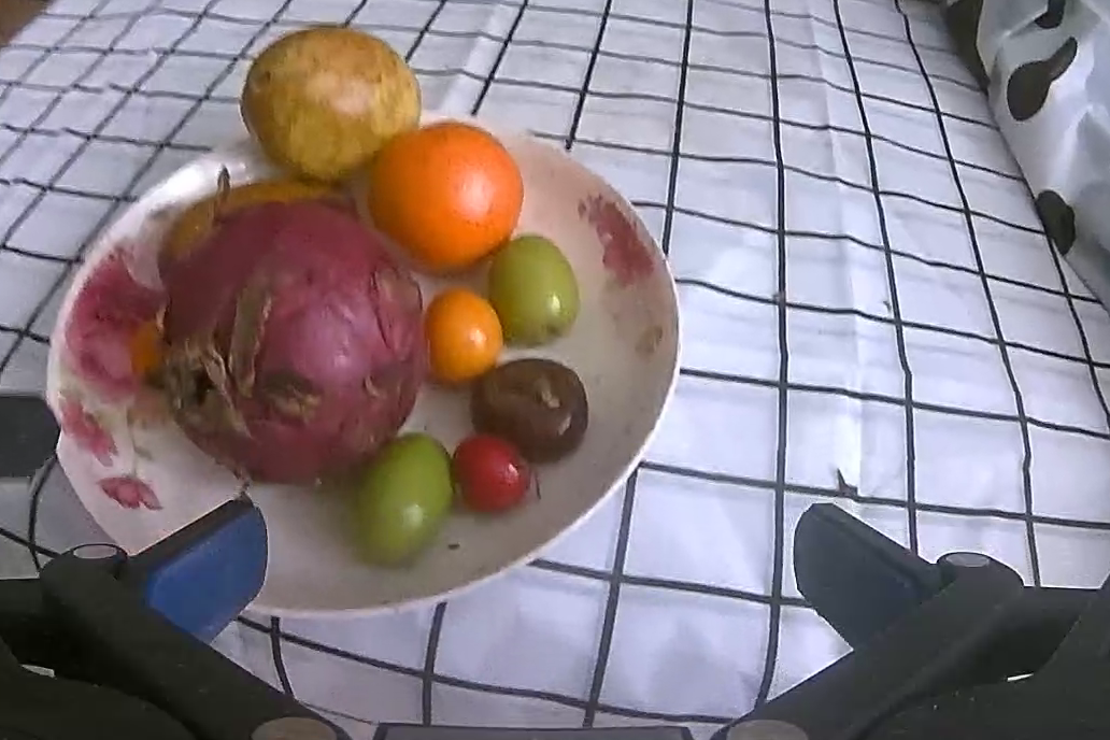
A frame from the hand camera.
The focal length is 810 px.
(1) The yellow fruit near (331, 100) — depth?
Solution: 250 millimetres
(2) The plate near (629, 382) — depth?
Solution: 240 millimetres
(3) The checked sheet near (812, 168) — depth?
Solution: 339 millimetres
